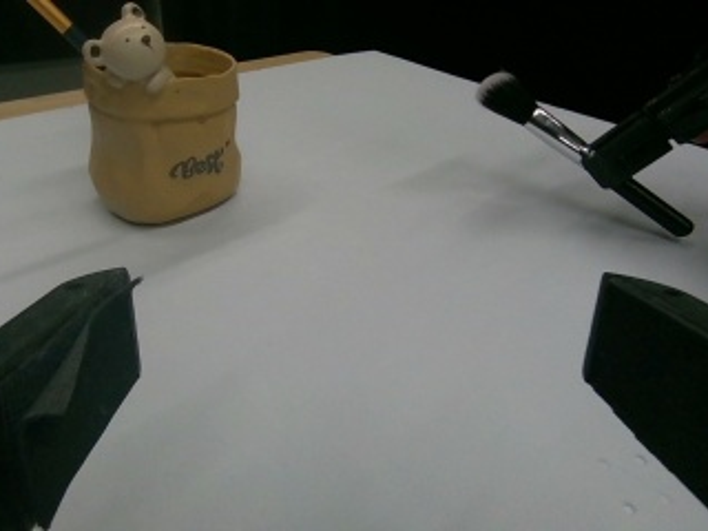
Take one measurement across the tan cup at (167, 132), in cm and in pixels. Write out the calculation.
Real size ≈ 7.1 cm
Edges: (94, 136), (233, 129)
Apparent size = √((233 - 94)² + (136 - 129)²) = 139 px
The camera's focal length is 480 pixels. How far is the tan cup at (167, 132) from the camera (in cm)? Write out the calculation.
Depth = focal length × real size / apparent size = 480 × 7.1 / 139 = 24.5 cm
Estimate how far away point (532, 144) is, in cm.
40.8
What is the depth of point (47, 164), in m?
0.310
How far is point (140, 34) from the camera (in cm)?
20.3
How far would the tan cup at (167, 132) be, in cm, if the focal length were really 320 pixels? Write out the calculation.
Depth = focal length × real size / apparent size = 320 × 7.1 / 139 = 16.3 cm
